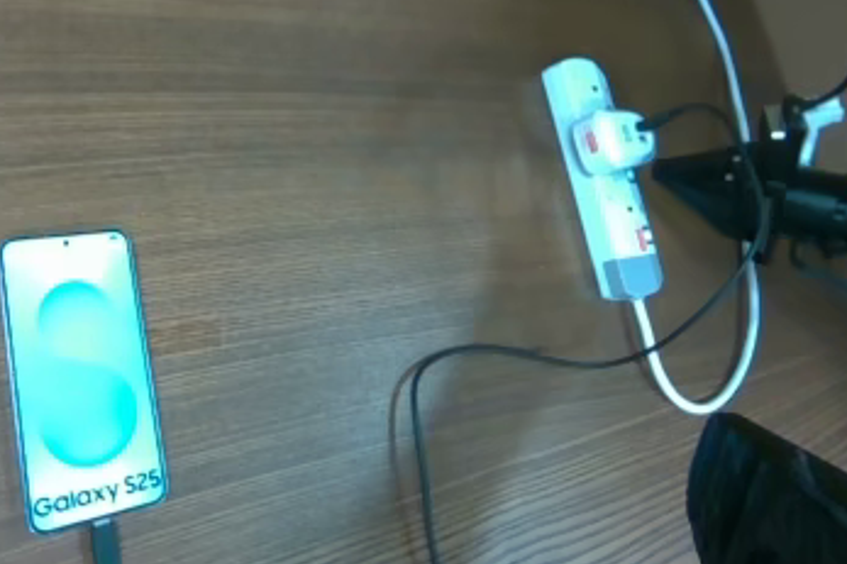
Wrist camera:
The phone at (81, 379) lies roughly 34 centimeters from the fingertips.
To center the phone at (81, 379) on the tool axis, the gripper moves 12 centimeters left and 20 centimeters down.
